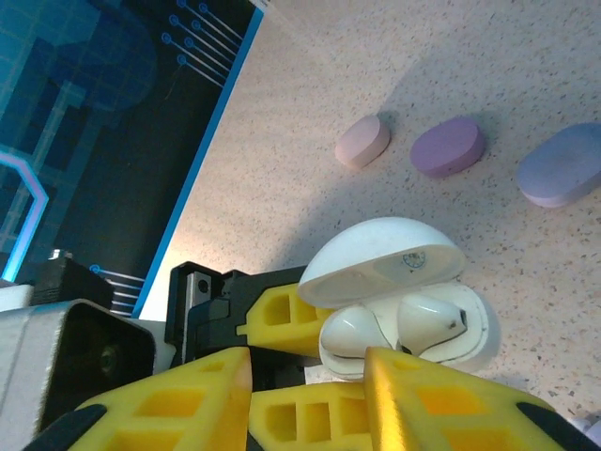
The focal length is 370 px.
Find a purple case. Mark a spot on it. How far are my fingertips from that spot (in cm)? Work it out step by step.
Where the fingertips would meet: pixel (307, 365), depth ≈ 9.3 cm
Purple case: pixel (448, 147), depth ≈ 30.2 cm
Forward = object depth - fingertip depth = 30.2 - 9.3 = 20.9 cm
Right of the fingertips ≈ 11.9 cm
Down from the fingertips ≈ -10.2 cm
Total distance = √(forward² + right² + down²) = √(20.9² + 11.9² + (-10.2)²) = 26.1 cm
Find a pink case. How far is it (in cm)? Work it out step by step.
Location: (363, 141)
Edge pixels: (342, 163), (383, 122)
Size in the image = √((383 - 342)² + (163 - 122)²) = 58 px
True size ≈ 5.8 cm
Distance = focal length · true size / size in the image = 370 · 5.8 / 58 = 37.0 cm
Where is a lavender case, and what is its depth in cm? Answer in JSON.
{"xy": [561, 164], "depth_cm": 23.7}
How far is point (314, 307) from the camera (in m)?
0.125
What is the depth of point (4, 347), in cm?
8.3
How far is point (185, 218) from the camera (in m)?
0.671
